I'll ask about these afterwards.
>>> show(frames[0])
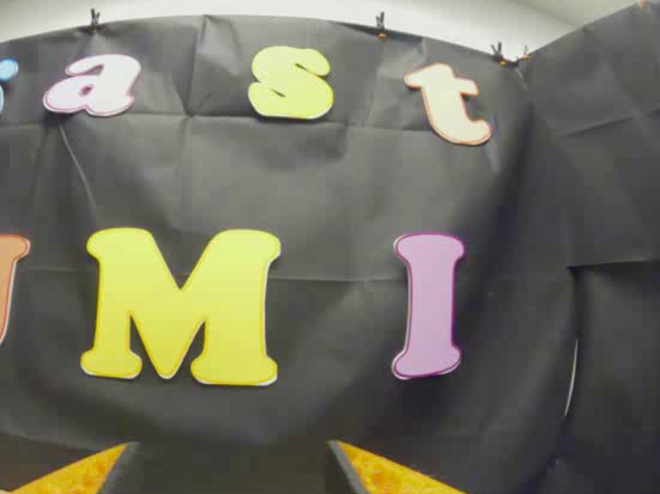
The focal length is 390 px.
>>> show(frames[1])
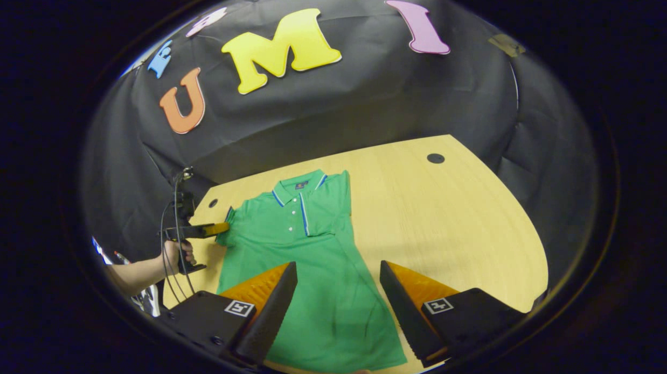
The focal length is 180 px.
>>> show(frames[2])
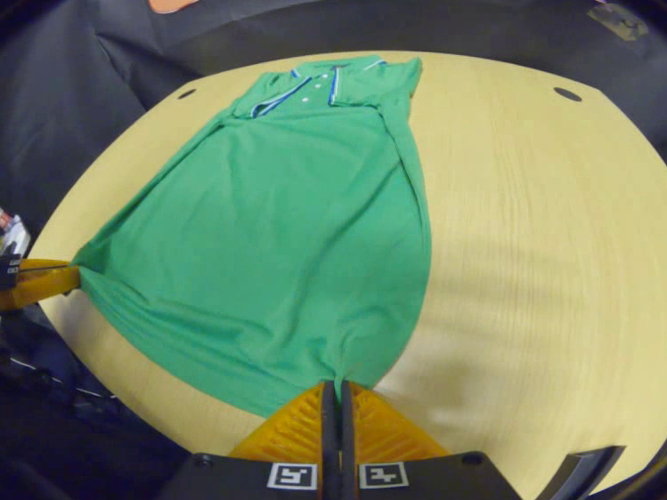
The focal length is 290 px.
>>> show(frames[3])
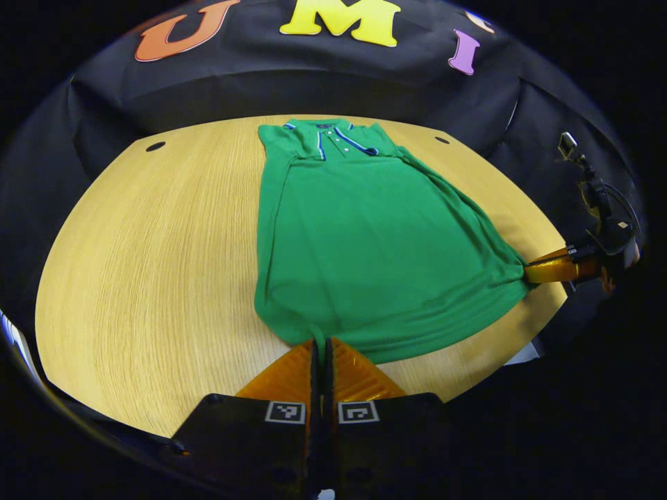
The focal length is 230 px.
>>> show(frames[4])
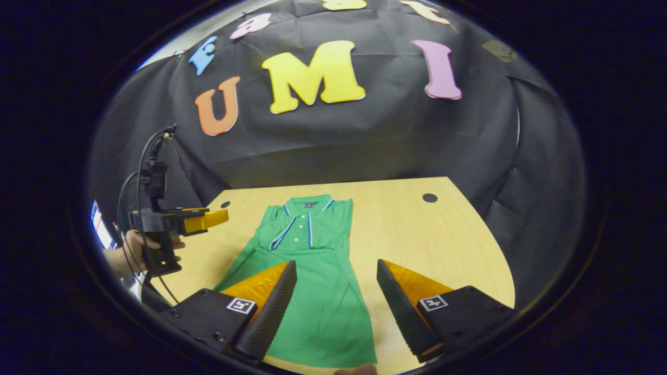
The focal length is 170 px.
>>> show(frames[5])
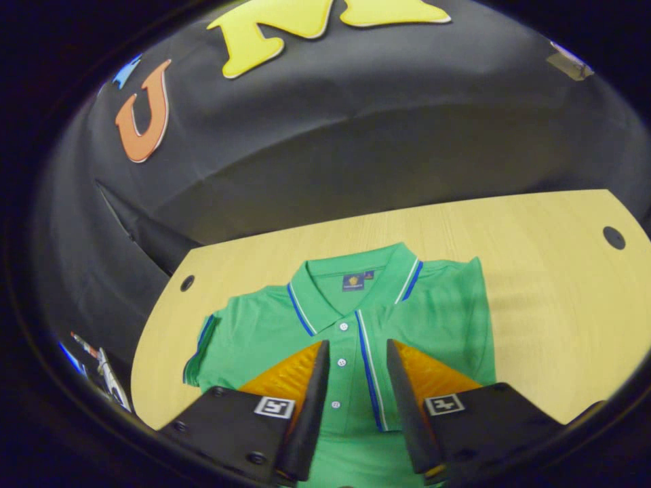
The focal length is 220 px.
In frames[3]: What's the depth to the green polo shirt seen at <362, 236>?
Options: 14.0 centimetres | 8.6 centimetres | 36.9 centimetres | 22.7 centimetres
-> 22.7 centimetres
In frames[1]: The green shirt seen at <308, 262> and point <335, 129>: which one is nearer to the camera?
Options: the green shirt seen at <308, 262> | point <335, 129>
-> the green shirt seen at <308, 262>
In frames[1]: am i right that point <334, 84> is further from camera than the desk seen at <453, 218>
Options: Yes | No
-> Yes
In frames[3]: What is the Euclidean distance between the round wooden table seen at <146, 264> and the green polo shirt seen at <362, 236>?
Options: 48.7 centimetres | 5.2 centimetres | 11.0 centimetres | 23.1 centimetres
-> 23.1 centimetres
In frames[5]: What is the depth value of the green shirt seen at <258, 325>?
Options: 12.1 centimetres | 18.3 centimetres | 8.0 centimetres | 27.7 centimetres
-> 27.7 centimetres
